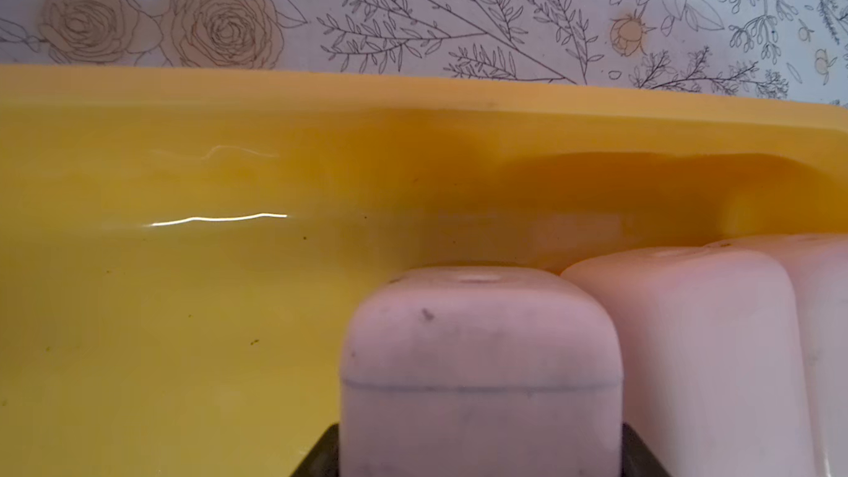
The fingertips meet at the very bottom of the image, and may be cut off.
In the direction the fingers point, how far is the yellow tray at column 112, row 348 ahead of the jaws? Approximately 4.1 cm
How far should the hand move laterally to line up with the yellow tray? 11.9 cm to the left
